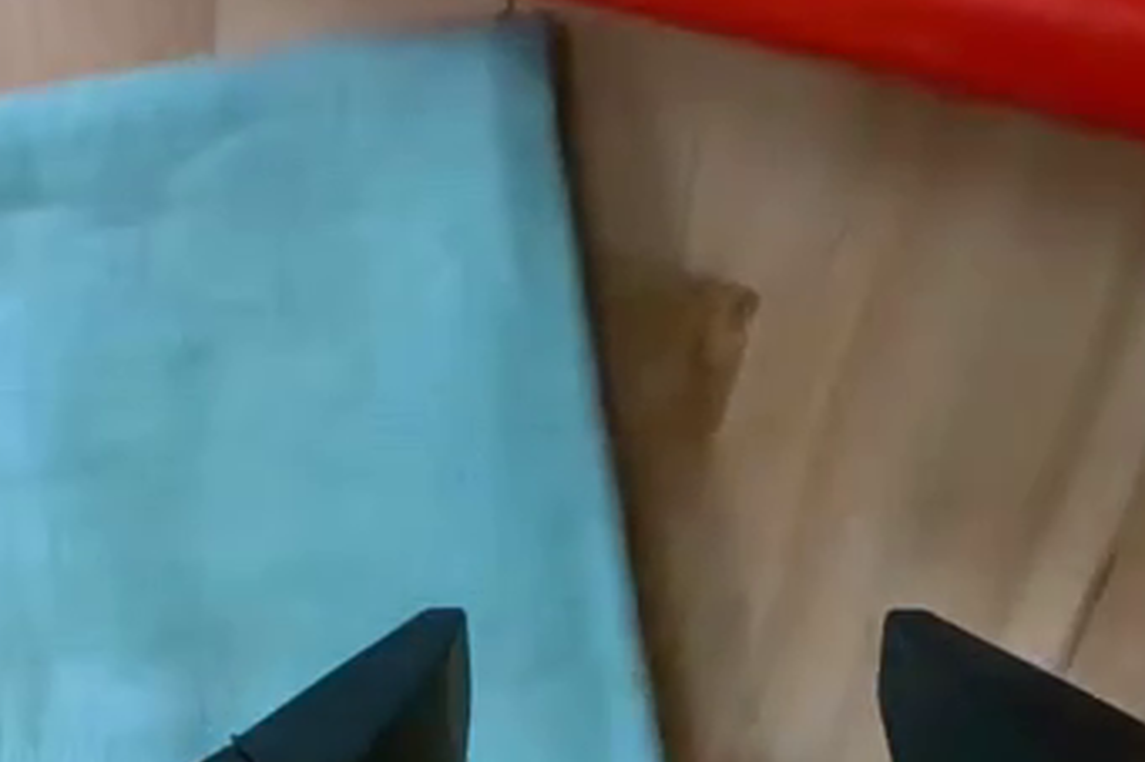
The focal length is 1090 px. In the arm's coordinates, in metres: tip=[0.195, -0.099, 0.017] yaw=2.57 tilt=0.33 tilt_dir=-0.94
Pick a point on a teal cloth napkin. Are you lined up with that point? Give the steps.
Teal cloth napkin: at (58, 391)
Where the gripper would land: (753, 565)
Error right in the image ≈ -0.103 m
Error up in the image ≈ 0.019 m
Image right, in the arm's axes = (cos(yaw), sin(yaw)) = (cos(2.57), sin(2.57)) = (-0.841, 0.541)
Image up, in the arm's axes = (-sin(yaw), cos(yaw)) = (-0.541, -0.841)
Move = error right * image right + error up * image up = -0.103 * (-0.841, 0.541) + 0.019 * (-0.541, -0.841) = (0.076, -0.072) m
Target = tip + move = (0.195, -0.099) + (0.076, -0.072) = (0.271, -0.171) m
Length of the move = sqrt(0.076^2 + (-0.072)^2) = 0.105 m
Lined up (within 0.02 m)? 0.105 >= 0.02, so no
